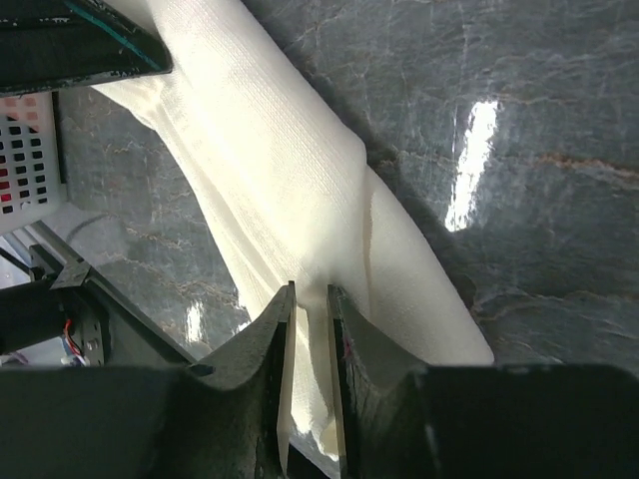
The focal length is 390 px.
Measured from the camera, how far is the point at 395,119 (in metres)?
0.128

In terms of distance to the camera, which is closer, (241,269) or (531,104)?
(531,104)

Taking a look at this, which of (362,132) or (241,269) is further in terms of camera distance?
(241,269)

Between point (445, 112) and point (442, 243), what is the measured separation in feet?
0.134

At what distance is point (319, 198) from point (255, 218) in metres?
0.039

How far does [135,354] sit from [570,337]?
0.321 metres

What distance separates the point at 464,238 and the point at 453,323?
0.027 meters

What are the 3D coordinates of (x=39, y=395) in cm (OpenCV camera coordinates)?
(-2.4, 1.3, 3.3)

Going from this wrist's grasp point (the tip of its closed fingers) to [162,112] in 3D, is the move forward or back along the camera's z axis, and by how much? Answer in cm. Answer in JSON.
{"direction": "forward", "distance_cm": 4.8}

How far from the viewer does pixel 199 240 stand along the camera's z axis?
0.735ft

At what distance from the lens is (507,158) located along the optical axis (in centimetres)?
10.8

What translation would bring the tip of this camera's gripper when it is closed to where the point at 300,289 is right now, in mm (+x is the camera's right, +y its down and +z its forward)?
(-5, -2, 2)

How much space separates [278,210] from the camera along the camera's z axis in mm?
149

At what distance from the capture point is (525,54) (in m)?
0.100

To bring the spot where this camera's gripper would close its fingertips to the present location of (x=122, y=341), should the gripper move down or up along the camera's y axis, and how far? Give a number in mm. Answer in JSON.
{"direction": "down", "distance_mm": 68}

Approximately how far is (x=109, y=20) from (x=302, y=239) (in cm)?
12.4

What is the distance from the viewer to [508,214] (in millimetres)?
111

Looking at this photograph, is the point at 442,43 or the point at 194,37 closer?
the point at 442,43

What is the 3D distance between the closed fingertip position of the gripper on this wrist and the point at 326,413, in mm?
48

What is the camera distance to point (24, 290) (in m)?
0.377

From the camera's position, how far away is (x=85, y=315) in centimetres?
36.7

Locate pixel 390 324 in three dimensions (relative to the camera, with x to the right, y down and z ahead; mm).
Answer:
(24, 28, 129)

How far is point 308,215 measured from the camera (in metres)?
0.139

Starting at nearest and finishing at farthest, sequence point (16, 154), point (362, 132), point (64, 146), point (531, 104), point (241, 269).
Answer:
point (531, 104), point (362, 132), point (241, 269), point (16, 154), point (64, 146)

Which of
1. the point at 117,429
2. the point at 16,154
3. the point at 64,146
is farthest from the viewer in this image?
the point at 64,146

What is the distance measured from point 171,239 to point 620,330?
0.739 ft

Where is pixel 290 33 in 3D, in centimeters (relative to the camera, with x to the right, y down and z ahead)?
(-1.1, -8.0, 14.9)
